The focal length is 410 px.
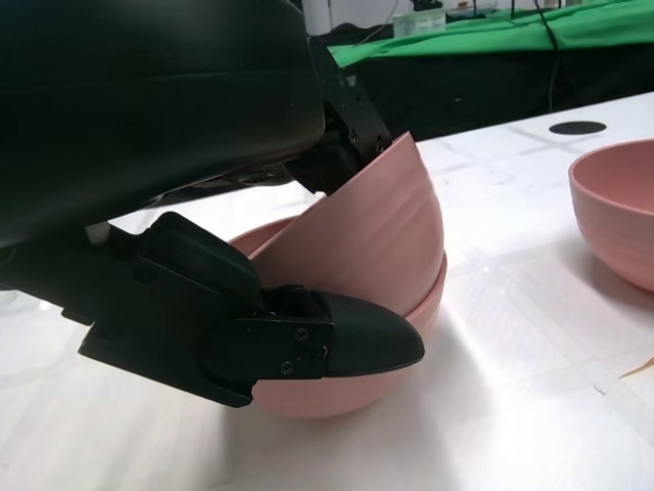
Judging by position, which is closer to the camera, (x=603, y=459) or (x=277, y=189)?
(x=603, y=459)

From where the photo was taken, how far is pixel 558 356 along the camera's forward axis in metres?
0.19

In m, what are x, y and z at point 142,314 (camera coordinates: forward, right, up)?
(0.083, -0.039, -0.014)

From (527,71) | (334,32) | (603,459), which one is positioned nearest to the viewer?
(603,459)

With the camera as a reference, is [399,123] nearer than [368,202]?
No

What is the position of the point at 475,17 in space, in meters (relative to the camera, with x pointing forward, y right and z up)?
(1.032, 0.369, 0.586)

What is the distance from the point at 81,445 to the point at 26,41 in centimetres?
19.6

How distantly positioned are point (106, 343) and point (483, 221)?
0.29 m

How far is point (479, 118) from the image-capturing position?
0.79 m

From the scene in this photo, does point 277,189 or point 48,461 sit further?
point 277,189

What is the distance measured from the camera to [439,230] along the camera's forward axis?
0.511 ft

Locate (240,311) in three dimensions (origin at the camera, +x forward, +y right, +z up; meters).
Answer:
(0.092, -0.021, -0.015)

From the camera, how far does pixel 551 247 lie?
26.8 cm

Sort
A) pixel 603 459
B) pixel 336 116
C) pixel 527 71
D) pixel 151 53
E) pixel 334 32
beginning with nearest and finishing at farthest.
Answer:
pixel 151 53, pixel 336 116, pixel 603 459, pixel 527 71, pixel 334 32

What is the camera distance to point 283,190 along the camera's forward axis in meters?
0.46

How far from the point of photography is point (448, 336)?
0.691 ft

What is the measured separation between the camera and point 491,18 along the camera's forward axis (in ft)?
3.18

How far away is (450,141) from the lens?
521mm

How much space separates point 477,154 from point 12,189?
0.47 m

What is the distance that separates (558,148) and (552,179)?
3.60 inches

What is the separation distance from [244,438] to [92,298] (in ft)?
0.40

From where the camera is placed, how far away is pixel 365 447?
0.16 meters

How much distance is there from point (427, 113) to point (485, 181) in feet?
1.45
